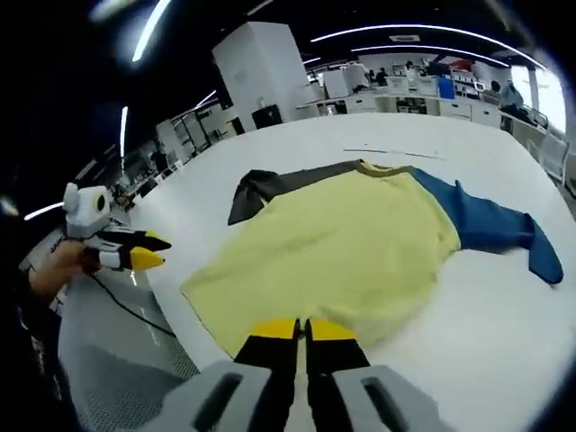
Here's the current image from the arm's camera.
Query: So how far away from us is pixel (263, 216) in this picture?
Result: 34.6 cm
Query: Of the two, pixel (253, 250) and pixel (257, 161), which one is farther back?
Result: pixel (257, 161)
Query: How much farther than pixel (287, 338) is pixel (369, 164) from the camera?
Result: 30.0 cm
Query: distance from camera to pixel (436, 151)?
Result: 36.5 cm
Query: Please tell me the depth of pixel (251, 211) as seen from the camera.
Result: 36.9 cm
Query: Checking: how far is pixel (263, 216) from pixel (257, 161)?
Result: 37.4 cm
